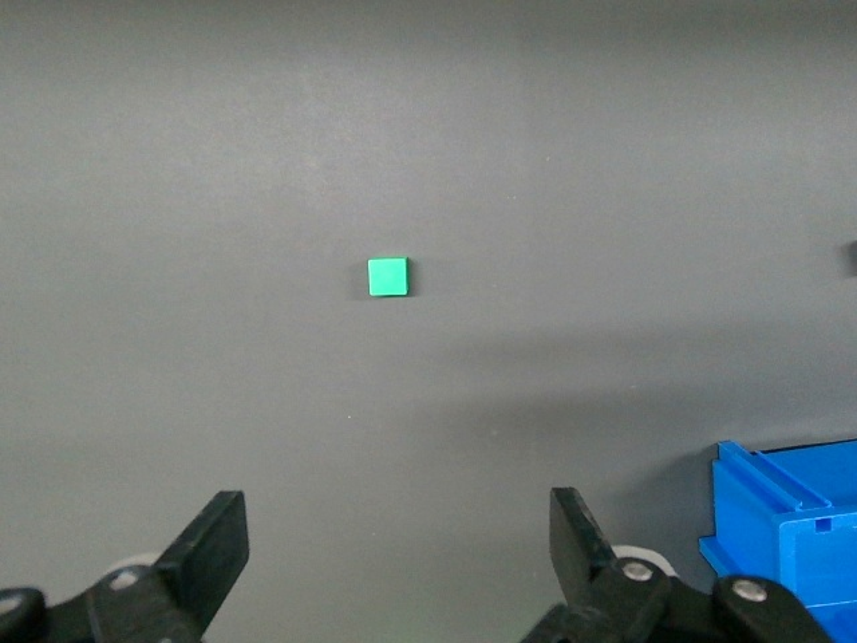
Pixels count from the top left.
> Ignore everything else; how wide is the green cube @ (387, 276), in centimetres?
About 4.2 cm, judging by the image.
